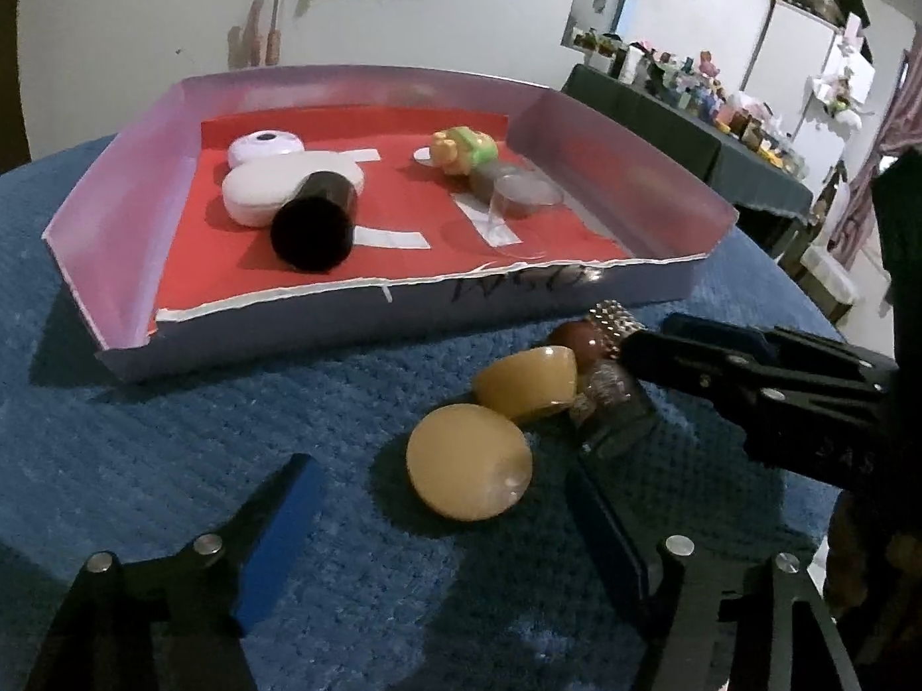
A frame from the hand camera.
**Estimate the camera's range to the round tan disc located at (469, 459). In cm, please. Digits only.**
11.3

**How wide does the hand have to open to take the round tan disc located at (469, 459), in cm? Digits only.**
3.7

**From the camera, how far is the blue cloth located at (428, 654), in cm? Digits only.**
8.9

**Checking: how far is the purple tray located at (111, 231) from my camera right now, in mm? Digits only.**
117

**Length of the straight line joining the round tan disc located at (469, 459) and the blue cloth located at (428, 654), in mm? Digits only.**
58

